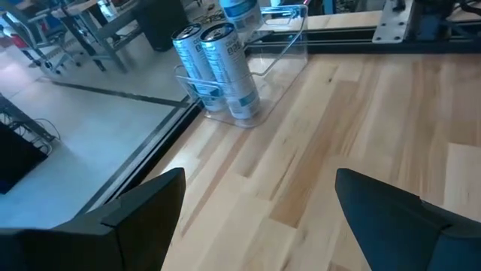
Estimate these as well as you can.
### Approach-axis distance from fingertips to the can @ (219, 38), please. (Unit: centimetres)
Around 27.4 centimetres to go.

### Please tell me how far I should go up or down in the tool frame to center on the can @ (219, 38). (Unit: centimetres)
Move the gripper 7.0 centimetres up.

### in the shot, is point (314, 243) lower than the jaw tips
Yes.

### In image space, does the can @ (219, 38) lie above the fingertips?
Yes.

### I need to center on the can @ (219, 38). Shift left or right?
Left, that's it.

